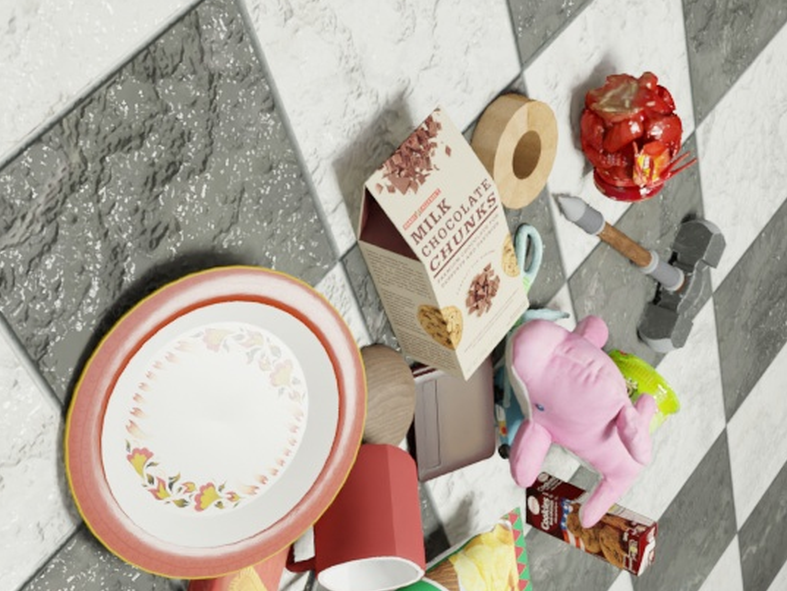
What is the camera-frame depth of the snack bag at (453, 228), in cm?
107.2
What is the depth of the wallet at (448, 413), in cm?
121.0
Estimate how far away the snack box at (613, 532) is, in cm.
139.6
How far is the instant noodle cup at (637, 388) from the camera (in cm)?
142.2
